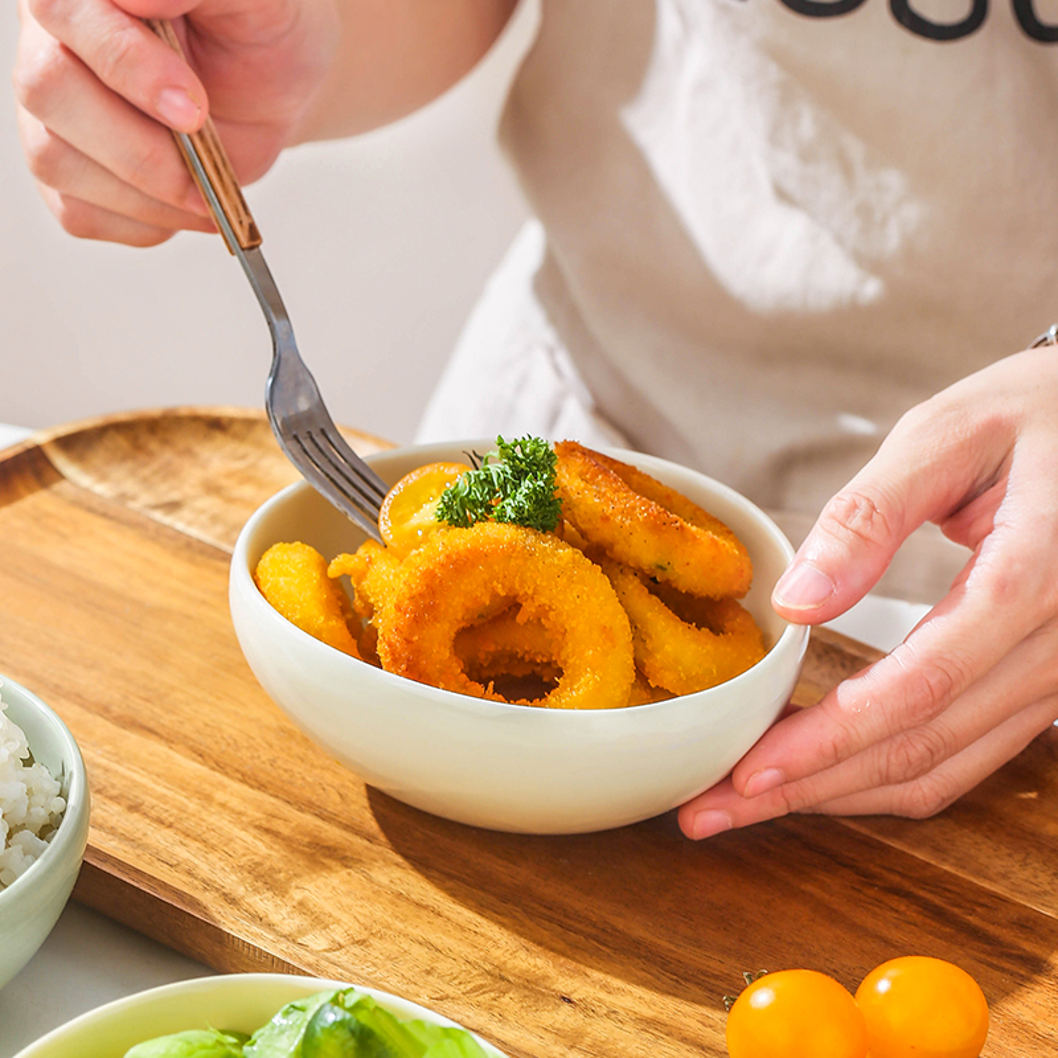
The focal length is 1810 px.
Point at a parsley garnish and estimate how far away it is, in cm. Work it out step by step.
Location: (507, 488)
Edge pixels: (438, 511), (553, 474)
Apparent size = √((553 − 438)² + (511 − 474)²) = 121 px
Real size ≈ 2.7 cm
Distance = focal length × real size ÷ apparent size = 1810 × 2.7 ÷ 121 = 40.4 cm
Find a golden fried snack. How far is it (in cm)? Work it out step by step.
Location: (523, 581)
Edge pixels: (398, 589), (631, 639)
Apparent size = √((631 − 398)² + (639 − 589)²) = 238 px
Real size ≈ 5.1 cm
Distance = focal length × real size ÷ apparent size = 1810 × 5.1 ÷ 238 = 38.8 cm
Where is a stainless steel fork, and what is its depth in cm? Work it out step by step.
Location: (286, 368)
Edge pixels: (151, 23), (377, 538)
Apparent size = √((377 − 151)² + (538 − 23)²) = 562 px
Real size ≈ 14.4 cm
Distance = focal length × real size ÷ apparent size = 1810 × 14.4 ÷ 562 = 46.4 cm
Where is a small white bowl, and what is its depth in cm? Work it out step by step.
Location: (503, 734)
Edge pixels: (245, 651), (769, 722)
Apparent size = √((769 − 245)² + (722 − 651)²) = 529 px
Real size ≈ 11.1 cm
Distance = focal length × real size ÷ apparent size = 1810 × 11.1 ÷ 529 = 38.0 cm
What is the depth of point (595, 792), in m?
0.378
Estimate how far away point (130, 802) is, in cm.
40.7
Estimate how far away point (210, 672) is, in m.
0.457
